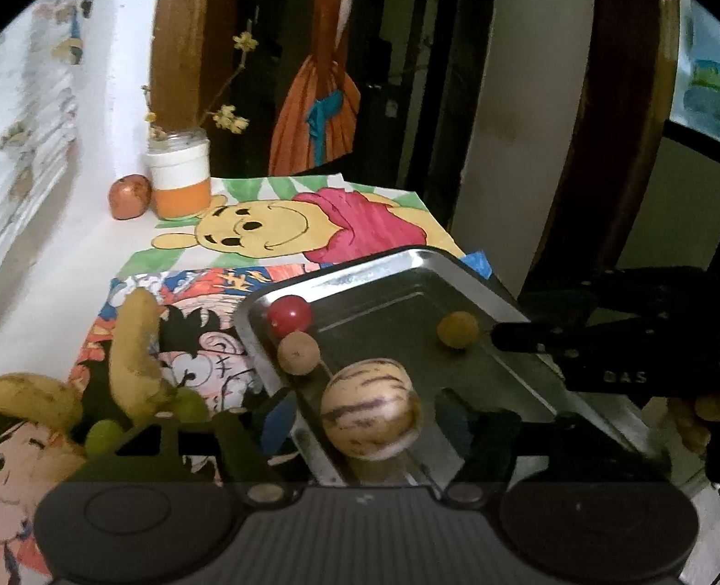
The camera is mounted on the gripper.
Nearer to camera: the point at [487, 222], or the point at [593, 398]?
Measured from the camera, the closer of the point at [487, 222] and the point at [593, 398] is the point at [593, 398].

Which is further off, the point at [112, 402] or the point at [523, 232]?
Depth comparison of the point at [112, 402] and the point at [523, 232]: the farther is the point at [523, 232].

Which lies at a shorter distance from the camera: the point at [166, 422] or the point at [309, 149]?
Comparing the point at [166, 422] with the point at [309, 149], the nearer to the camera is the point at [166, 422].

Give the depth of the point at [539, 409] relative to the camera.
The image puts the point at [539, 409] at a depth of 7.8 inches.

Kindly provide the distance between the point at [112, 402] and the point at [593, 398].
The estimated distance from the point at [593, 398] to the point at [112, 402] is 13.2 inches.

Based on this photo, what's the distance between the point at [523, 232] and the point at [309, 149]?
The vector from the point at [523, 232] to the point at [309, 149] has a length of 30.6 inches.

